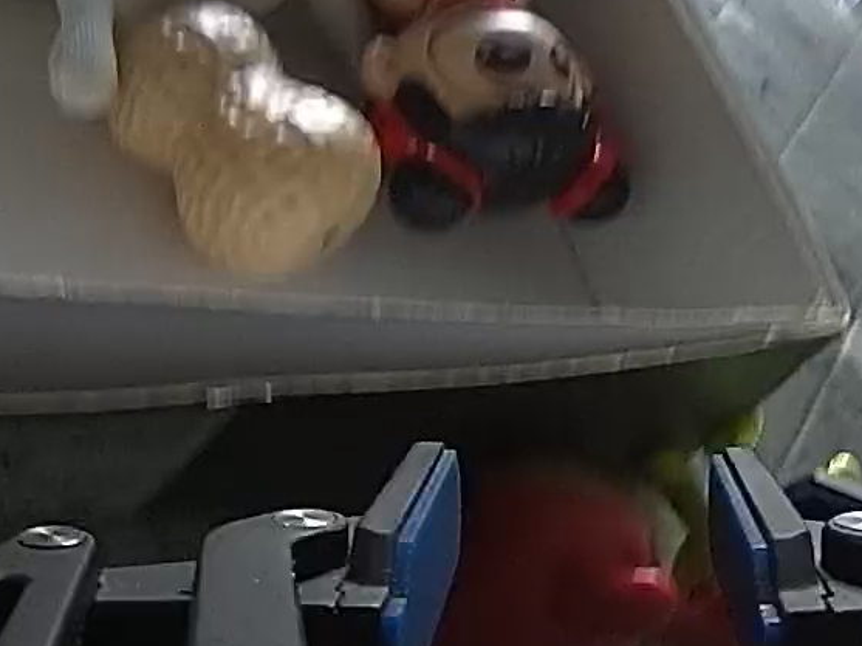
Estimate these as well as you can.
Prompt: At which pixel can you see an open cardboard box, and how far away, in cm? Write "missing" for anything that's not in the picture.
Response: (71,292), 14 centimeters

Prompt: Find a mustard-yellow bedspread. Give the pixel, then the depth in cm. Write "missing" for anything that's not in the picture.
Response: missing

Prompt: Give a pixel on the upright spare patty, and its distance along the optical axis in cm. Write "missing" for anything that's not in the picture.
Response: missing

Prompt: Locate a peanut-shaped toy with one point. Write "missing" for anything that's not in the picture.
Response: (249,137)

